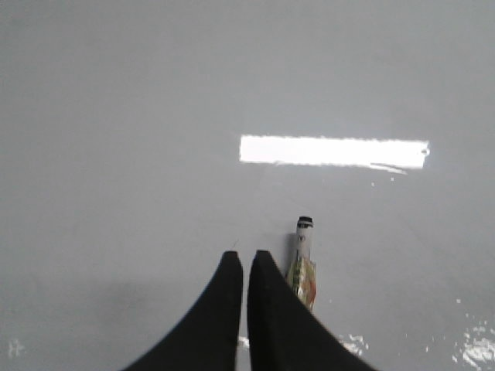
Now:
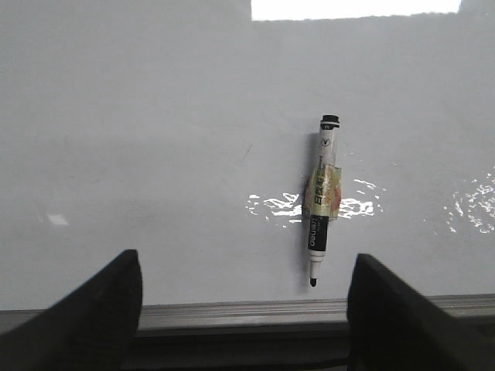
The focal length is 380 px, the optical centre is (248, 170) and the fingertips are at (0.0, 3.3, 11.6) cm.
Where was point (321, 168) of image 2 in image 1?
[298, 261]
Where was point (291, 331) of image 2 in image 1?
out of view
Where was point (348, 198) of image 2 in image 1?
[322, 292]
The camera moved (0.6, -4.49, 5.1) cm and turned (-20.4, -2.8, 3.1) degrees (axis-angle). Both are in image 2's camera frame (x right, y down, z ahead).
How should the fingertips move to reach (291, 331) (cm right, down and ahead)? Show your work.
Match in image 1: out of view, so can't triangulate
Depth by eye ≈ 32.0 cm
Right of the camera ≈ 3.6 cm
Down from the camera ≈ 13.4 cm
From the fingertips = (right, down, depth) − fingertips = (3.6, 13.4, 32.0) − (0.0, 3.3, 11.6) = (3.6, 10.1, 20.4) cm
Between the fingers? no
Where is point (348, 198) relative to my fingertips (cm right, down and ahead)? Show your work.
Match in image 1: (322, 292)
Lens distortion: small
Corrected for the turn = (322, 292) rotated by (20.4, 2.8, -3.1) degrees = (340, 149)
Disparity in y = 149 − 198 = -49 px
Pixels from centre = 149 − 170 = -21 px
Depth = (focal length × move down − pixels from centre × move ahead) ÷ disparity = (380 × (-4.49) − (-21) × 5.1) ÷ (-49) = (-1706.2 − (-107.1)) ÷ (-49) = -1599.1 ÷ (-49) = 32.6 cm
Right of the camera = (x − centre x) × depth ÷ focal length = (348 − 248) × 32.6 ÷ 380 = 8.6 cm
Down from the camera = (y − centre y) × depth ÷ focal length = (198 − 170) × 32.6 ÷ 380 = 2.4 cm
From the fingertips = (right, down, depth) − fingertips = (8.6, 2.4, 32.6) − (0.0, 3.3, 11.6) = (8.6, -0.9, 21.0) cm
Between the fingers? no
